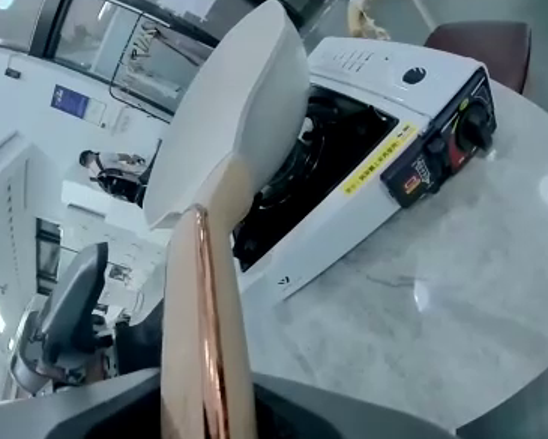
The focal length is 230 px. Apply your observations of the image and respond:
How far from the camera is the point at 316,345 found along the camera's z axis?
219mm

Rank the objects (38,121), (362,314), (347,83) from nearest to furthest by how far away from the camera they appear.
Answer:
(362,314) < (347,83) < (38,121)

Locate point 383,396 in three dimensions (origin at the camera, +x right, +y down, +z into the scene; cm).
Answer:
(10.0, 13.5, 15.4)

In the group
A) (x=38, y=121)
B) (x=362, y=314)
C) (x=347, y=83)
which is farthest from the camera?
(x=38, y=121)

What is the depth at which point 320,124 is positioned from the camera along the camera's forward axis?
0.250 metres

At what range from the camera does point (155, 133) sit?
2341mm

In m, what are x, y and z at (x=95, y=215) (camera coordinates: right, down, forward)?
(-2.290, -0.134, 2.367)

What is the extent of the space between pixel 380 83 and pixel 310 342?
0.262 meters

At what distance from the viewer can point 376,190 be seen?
19.2cm

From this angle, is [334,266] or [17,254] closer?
[334,266]

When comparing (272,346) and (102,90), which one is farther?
(102,90)

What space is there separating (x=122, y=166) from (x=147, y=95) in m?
0.916

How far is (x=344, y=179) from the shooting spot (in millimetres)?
204

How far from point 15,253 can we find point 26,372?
489.4cm

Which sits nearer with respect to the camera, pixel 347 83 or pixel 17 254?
pixel 347 83

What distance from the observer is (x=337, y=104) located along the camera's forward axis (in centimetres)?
24.1

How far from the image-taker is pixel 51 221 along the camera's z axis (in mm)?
2420

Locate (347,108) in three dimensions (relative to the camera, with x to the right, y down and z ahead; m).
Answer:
(0.076, -0.108, 0.226)

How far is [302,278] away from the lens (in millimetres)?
243

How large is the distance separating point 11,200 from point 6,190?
0.850 feet

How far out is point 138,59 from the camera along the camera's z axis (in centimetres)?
176.4

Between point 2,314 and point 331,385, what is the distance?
4.177 metres

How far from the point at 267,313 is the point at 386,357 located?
0.495ft
